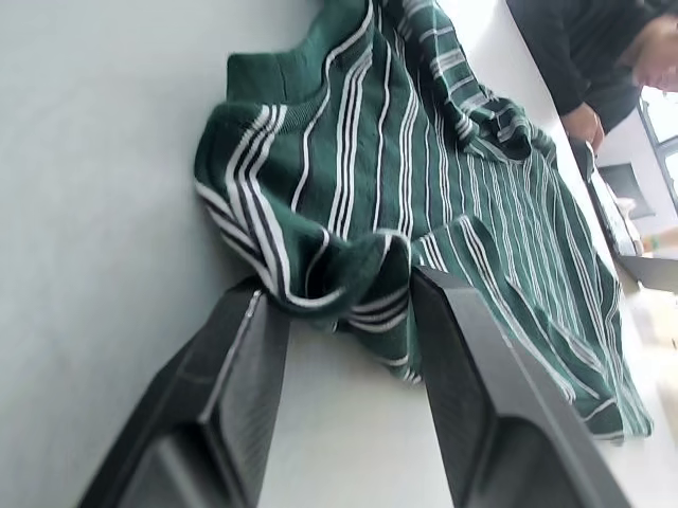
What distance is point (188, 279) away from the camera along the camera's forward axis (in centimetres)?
8.7

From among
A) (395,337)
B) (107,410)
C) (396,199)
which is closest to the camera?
(107,410)

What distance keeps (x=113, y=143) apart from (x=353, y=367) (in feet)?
0.33

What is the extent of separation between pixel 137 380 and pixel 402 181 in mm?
139

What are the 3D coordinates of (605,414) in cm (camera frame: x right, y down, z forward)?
(19.1, 10.8, 23.3)

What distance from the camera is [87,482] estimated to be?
0.219 ft

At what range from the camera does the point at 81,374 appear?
0.07 m

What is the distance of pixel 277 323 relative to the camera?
0.08 meters

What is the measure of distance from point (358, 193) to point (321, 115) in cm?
3.4

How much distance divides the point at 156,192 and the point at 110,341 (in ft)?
0.13

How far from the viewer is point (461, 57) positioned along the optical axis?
245 mm

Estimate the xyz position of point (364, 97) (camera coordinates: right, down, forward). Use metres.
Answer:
(0.011, -0.085, 0.162)

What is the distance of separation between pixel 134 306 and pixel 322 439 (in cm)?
6.7

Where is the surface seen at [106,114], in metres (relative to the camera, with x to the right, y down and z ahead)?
(-0.065, -0.042, 0.089)

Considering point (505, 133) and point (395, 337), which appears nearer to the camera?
point (395, 337)

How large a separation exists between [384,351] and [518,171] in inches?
11.05

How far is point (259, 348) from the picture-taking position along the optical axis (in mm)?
68

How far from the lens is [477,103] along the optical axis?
26.8 centimetres

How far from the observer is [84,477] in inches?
2.63

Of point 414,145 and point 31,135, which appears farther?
point 414,145

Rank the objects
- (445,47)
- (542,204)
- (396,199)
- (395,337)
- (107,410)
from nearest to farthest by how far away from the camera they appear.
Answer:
(107,410) < (395,337) < (396,199) < (445,47) < (542,204)

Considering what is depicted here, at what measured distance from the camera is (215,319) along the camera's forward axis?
6.5cm

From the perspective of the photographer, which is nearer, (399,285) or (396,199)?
(399,285)
